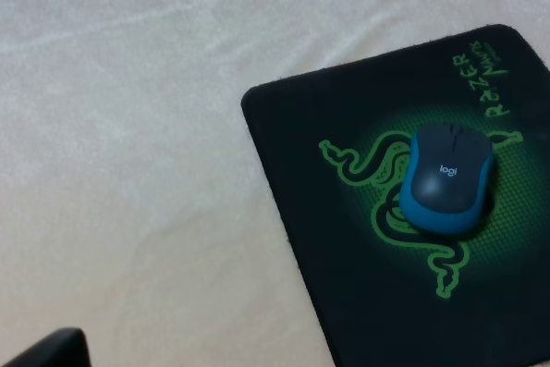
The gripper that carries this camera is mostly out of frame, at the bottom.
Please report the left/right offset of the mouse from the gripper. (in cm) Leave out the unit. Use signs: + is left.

-9.8

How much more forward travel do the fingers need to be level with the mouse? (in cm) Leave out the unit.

25.9

